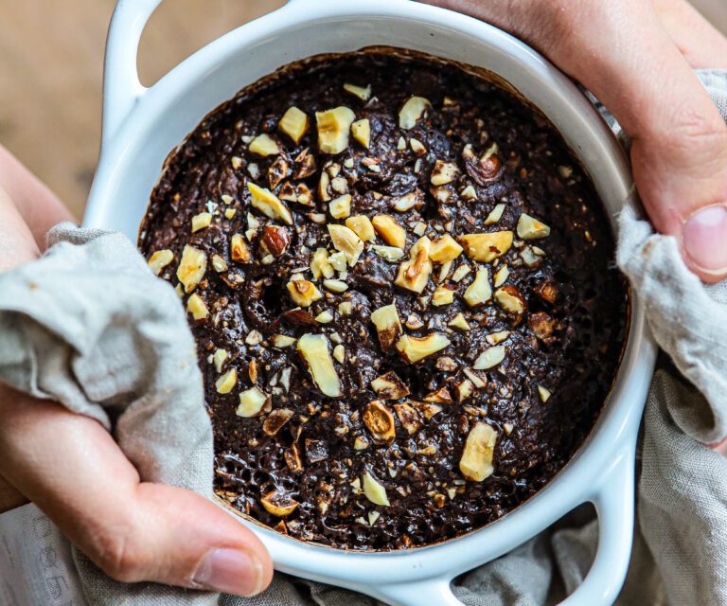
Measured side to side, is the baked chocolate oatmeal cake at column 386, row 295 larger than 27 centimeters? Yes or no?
No.
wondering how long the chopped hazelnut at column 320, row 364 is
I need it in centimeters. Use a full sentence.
A ruler laid along the chopped hazelnut at column 320, row 364 would read about 1.5 centimeters.
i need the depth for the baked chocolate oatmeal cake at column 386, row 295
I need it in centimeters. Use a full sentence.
Measured from the camera, the baked chocolate oatmeal cake at column 386, row 295 is 23.6 centimeters away.
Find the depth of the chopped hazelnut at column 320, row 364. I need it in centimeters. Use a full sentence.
The chopped hazelnut at column 320, row 364 is at a depth of 23.5 centimeters.
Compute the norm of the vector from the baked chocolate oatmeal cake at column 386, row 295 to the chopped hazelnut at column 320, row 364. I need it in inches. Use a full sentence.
Going straight from the baked chocolate oatmeal cake at column 386, row 295 to the chopped hazelnut at column 320, row 364 covers 0.8 inches.
